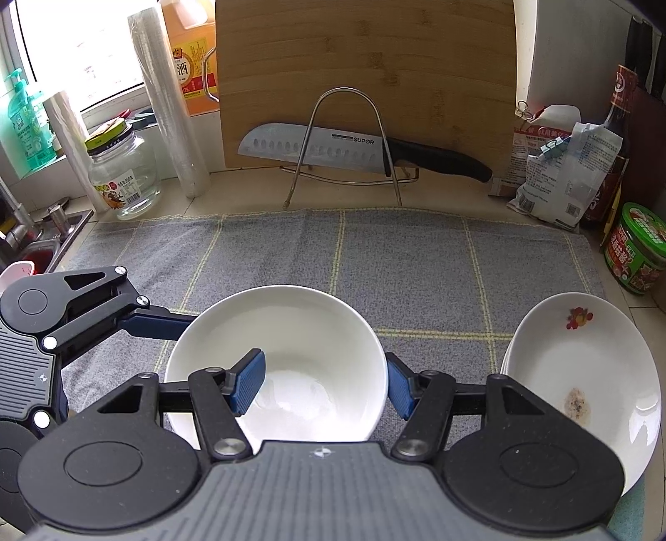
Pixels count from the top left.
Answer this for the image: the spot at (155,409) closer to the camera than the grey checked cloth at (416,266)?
yep
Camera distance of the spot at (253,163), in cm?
35.1
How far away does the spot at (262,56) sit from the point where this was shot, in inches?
10.8
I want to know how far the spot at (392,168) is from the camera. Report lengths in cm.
31.5
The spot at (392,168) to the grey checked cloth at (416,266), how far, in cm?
11.2
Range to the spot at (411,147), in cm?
29.7
